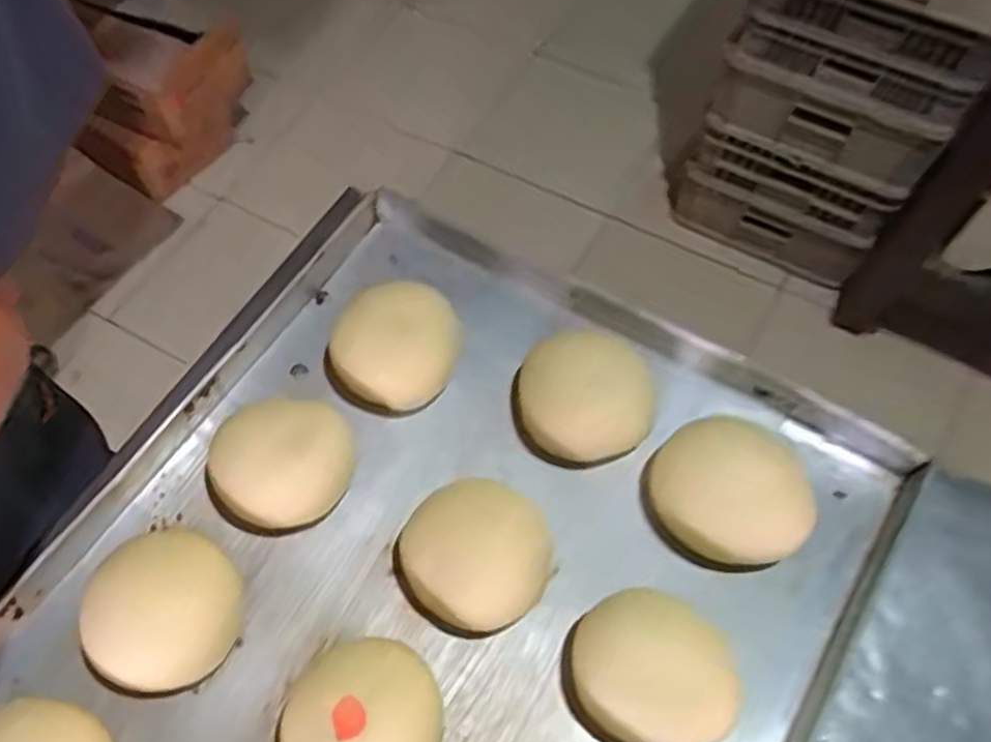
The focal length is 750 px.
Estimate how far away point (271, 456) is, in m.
0.472
